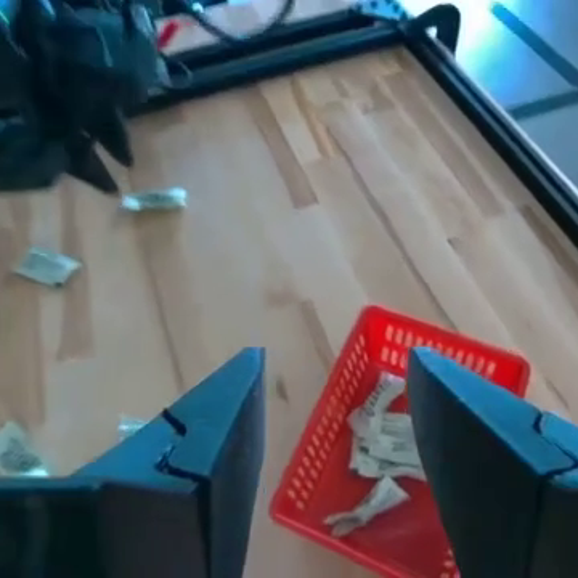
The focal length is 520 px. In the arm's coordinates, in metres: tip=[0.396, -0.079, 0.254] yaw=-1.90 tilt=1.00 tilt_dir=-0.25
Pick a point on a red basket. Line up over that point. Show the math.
Red basket: at (400, 545)
Where the gripper would land: (365, 551)
Error right in the picture ≈ 0.021 m
Error up in the picture ≈ 0.012 m
Picture right, in the arm's axes = (cos(yaw), sin(yaw)) = (cos(-1.90), sin(-1.90)) = (-0.323, -0.946)
Picture up, in the arm's axes = (-sin(yaw), cos(yaw)) = (0.946, -0.323)
Move = error right × picture right + error up × picture up = 0.021 × (-0.323, -0.946) + 0.012 × (0.946, -0.323) = (0.005, -0.024) m
Target = tip + move = (0.396, -0.079) + (0.005, -0.024) = (0.401, -0.103) m
Length of the move = √(0.005² + (-0.024)²) = 0.025 m
Already lined up (within 0.02 m)? 0.025 ≥ 0.02, so no
